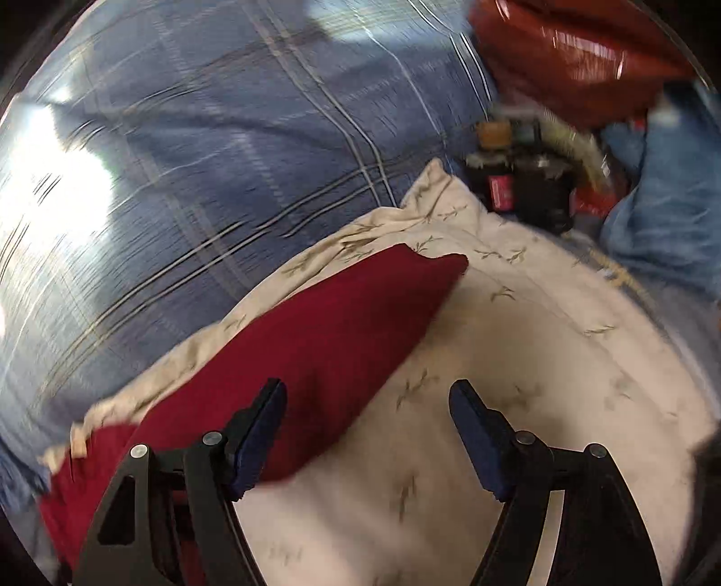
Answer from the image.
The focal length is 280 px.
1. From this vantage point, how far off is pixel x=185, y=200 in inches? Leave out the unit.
5.4
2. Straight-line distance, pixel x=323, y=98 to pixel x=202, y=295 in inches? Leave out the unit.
6.4
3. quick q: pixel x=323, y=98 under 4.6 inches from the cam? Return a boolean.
False
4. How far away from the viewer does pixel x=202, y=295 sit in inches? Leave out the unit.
6.7
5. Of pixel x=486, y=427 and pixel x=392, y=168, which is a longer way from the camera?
pixel x=392, y=168
